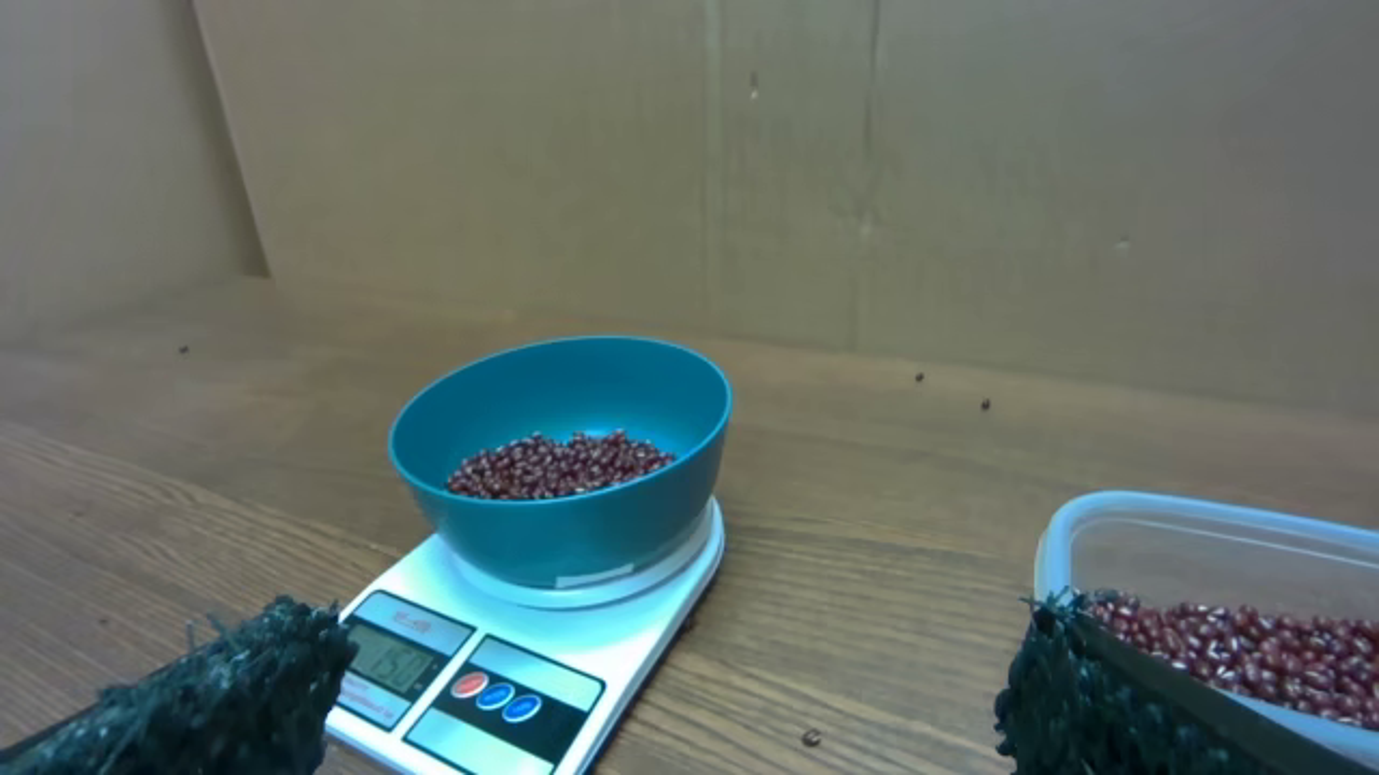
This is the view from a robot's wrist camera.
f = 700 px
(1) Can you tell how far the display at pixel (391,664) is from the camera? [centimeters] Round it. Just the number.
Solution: 32
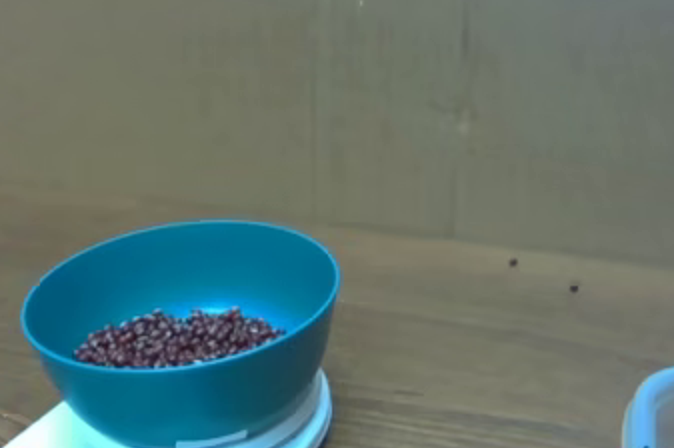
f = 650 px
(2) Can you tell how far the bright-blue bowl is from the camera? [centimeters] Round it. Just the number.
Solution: 43
